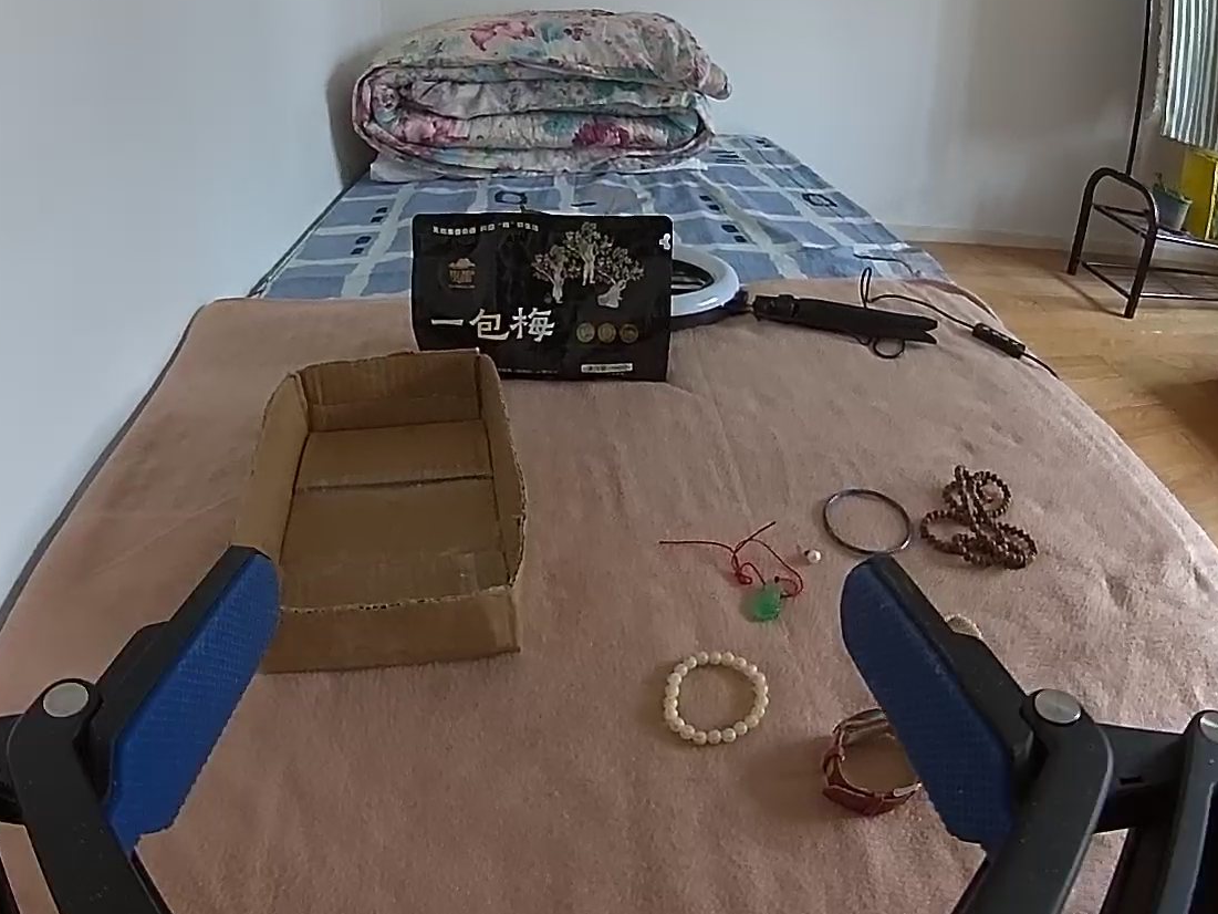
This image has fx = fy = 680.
Prompt: After a horizontal flip (left swapped with right), which half of the image would the red-strapped watch be in, left or right?
Response: left

Prompt: If the camera swivels sideways, in which direction, right or left, is the empty cardboard box seen at column 389, row 512 lost before it is ever centred?
Response: right

Prompt: After a quarter turn to the right, which edge would the red-strapped watch be closer to, the top or bottom?
Response: bottom

